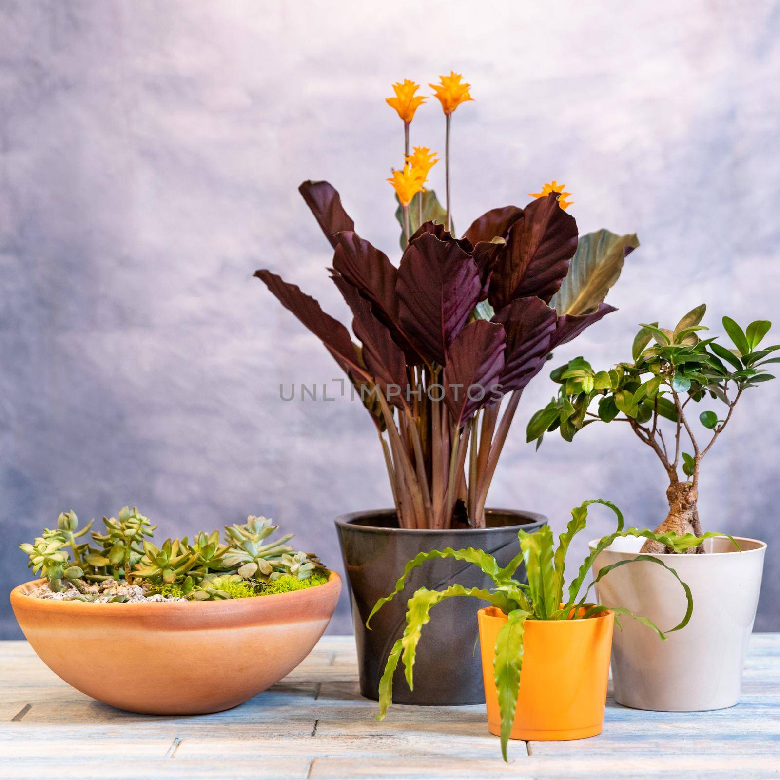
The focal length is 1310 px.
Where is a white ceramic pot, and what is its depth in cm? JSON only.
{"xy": [694, 646], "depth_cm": 113.6}
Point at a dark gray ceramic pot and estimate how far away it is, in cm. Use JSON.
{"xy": [448, 617], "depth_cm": 116.4}
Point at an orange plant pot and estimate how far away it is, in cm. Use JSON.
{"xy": [552, 675], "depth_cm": 106.1}
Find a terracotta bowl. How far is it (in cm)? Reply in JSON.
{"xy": [177, 647], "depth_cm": 108.3}
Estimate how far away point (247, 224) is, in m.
1.54
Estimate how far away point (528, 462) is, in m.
1.56
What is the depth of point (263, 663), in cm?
112.2
